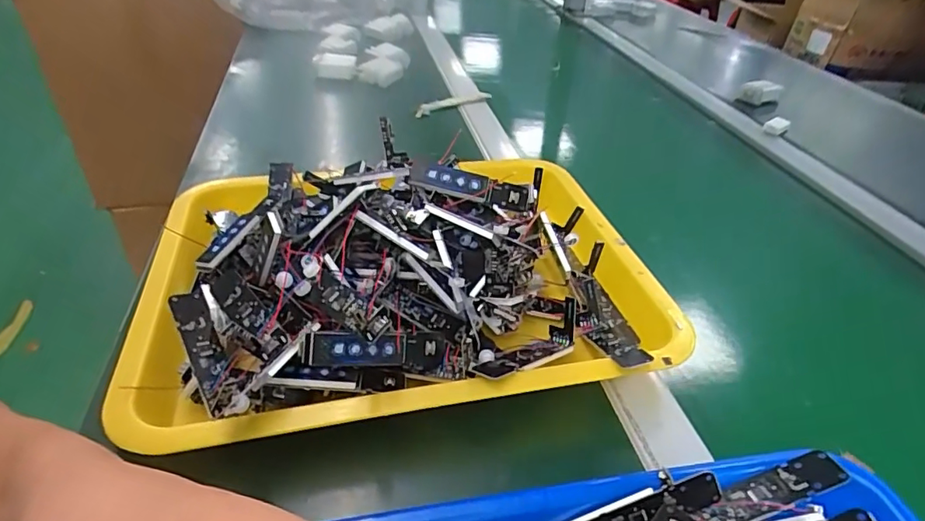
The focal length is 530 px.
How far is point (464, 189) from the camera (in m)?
0.330
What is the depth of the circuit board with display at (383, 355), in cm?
28.5
